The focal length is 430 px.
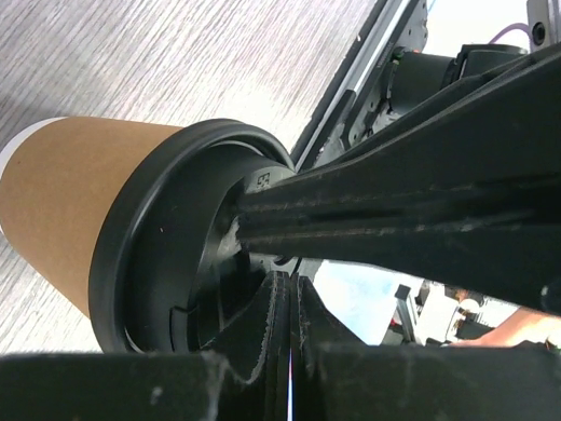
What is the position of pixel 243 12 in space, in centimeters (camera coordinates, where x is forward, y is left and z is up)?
(24.8, 2.1, 11.4)

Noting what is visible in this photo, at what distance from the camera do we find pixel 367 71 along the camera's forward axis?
40.3cm

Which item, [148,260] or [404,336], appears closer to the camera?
[148,260]

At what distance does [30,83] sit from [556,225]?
0.177 m

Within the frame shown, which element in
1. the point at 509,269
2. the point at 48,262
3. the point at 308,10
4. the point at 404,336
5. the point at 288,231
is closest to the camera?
the point at 509,269

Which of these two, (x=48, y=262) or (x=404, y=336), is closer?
(x=48, y=262)

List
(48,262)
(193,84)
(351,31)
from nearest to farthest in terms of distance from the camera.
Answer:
(48,262) < (193,84) < (351,31)

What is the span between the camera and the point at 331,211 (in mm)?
93

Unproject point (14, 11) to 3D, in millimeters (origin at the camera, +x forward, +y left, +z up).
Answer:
(153, 93, 69)

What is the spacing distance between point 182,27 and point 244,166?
0.132 m

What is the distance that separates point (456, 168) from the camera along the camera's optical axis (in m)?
0.073

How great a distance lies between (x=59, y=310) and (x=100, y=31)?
0.127 metres

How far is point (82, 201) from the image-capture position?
11.8 cm

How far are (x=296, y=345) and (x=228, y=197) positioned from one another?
4.4 centimetres

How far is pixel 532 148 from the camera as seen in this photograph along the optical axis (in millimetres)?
64

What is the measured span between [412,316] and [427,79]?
65.1 centimetres

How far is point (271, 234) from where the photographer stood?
0.348 ft

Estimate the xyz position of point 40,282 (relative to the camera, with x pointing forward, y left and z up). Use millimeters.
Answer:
(190, 107, -32)

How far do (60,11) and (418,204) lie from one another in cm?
15.7

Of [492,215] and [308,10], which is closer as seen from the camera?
[492,215]

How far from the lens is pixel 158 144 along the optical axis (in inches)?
4.63

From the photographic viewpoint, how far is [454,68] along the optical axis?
398 millimetres

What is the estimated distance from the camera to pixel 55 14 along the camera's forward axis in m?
0.164
